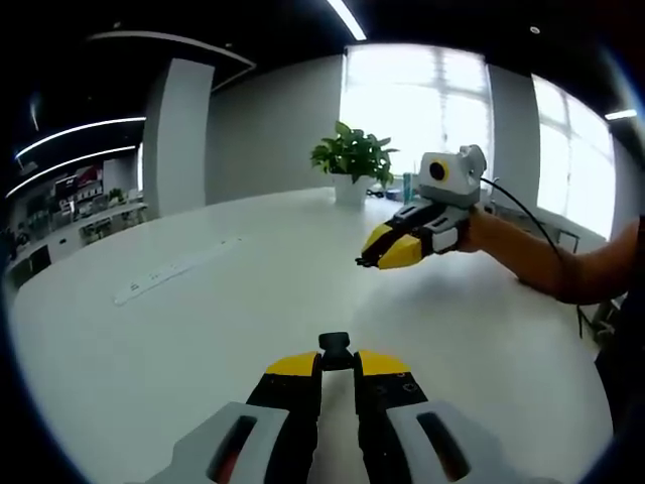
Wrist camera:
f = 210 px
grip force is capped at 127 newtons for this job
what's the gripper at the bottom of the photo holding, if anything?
it's holding a small black object between its fingertips.
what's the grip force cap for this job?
127 newtons
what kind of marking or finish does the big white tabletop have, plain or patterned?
plain, no pattern
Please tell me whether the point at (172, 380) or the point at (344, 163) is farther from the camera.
The point at (344, 163).
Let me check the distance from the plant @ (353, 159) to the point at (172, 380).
0.80 m.
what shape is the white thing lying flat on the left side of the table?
it's a long, thin, straight strip.
